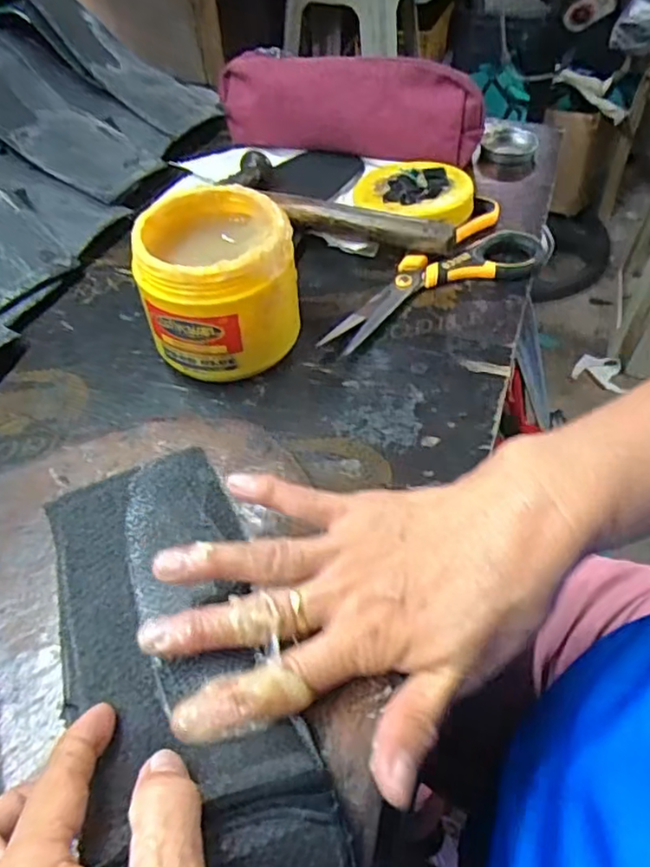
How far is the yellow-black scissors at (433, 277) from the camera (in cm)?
47.4
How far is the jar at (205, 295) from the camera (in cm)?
41.8
